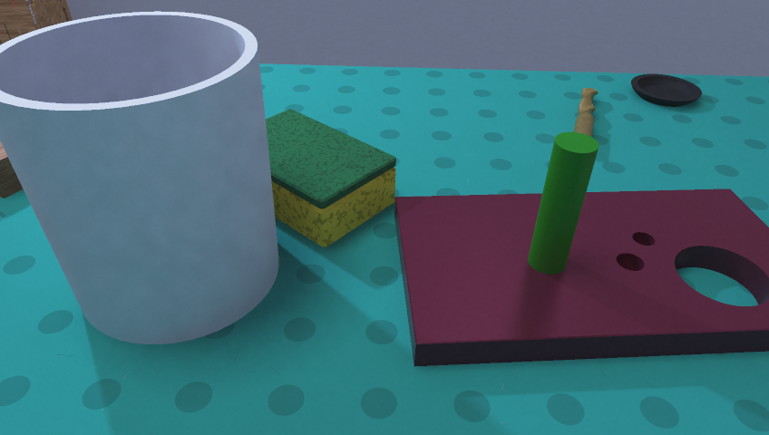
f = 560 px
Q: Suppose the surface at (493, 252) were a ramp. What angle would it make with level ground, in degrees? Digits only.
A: 0
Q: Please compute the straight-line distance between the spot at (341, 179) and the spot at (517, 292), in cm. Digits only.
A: 10.5
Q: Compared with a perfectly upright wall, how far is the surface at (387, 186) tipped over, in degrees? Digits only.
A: 0
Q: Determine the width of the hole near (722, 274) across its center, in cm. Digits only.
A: 4.2
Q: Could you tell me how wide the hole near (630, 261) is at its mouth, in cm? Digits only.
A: 1.3
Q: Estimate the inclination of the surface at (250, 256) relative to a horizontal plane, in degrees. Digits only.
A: 89
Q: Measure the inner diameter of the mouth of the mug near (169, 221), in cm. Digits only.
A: 9.0
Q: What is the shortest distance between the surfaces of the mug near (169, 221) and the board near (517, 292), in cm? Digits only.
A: 6.1
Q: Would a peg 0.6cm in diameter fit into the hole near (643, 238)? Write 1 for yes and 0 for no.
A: 1
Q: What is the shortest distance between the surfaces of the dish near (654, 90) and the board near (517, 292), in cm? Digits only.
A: 13.2
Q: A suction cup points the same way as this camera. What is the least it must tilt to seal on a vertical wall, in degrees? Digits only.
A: 37
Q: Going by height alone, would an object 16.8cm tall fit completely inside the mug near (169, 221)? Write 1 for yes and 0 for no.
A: 0
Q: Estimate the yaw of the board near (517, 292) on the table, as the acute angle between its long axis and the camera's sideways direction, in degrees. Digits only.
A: 4
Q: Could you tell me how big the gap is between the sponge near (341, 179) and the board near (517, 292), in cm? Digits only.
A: 0.8
